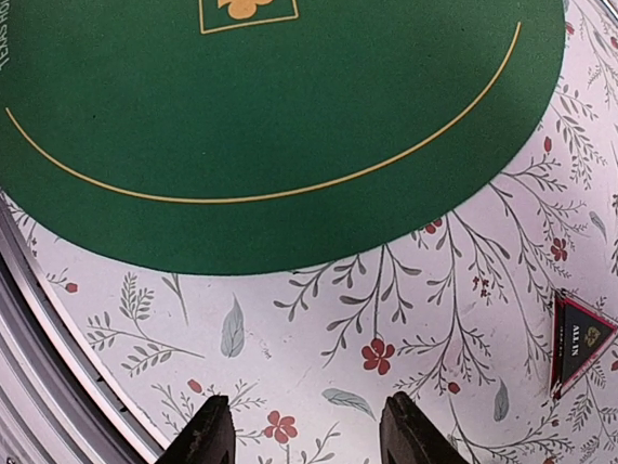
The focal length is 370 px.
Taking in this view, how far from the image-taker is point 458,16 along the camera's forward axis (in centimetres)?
18.5

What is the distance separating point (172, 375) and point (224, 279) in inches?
2.35

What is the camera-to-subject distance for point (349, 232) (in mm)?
178

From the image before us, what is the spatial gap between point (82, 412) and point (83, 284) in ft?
0.267

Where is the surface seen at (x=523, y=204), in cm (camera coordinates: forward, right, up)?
(18.3, 12.0, 1.5)

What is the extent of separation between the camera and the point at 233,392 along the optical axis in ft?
0.572

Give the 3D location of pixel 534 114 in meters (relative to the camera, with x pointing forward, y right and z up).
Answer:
(0.184, 0.134, 0.069)

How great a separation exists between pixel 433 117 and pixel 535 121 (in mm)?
68

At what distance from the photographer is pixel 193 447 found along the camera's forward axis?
0.220 feet

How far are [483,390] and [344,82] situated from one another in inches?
7.21

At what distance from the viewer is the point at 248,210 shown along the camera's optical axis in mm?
177

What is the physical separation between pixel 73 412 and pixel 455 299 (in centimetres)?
22.9

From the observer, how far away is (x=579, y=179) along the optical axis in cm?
18.4

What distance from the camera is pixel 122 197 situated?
6.92 inches

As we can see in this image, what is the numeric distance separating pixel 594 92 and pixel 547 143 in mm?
69

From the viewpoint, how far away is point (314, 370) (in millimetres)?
176

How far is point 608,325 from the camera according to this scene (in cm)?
17.5

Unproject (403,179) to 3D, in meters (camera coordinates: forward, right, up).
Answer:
(0.180, 0.047, 0.026)
